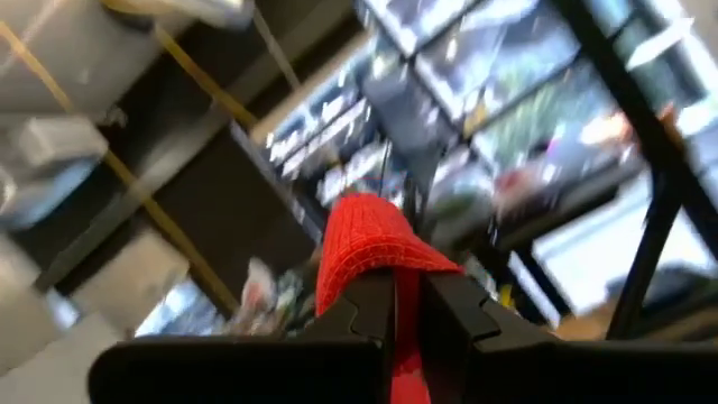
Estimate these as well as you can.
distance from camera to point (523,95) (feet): 10
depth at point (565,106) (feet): 10
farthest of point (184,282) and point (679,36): point (184,282)
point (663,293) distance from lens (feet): 2
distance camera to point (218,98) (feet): 11
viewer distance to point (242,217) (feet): 12
